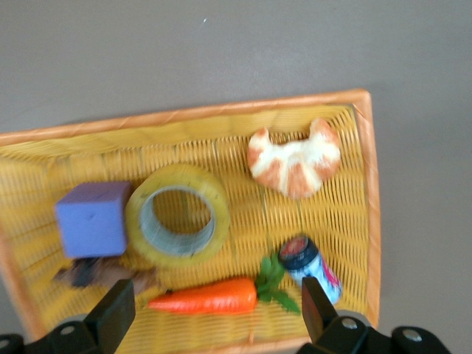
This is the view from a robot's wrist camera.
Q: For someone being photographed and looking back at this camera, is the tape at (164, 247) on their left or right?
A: right
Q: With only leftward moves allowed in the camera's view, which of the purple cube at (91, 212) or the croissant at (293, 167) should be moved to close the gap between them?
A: the croissant
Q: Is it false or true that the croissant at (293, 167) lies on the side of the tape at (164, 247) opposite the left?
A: true
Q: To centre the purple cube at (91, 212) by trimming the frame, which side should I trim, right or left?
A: right
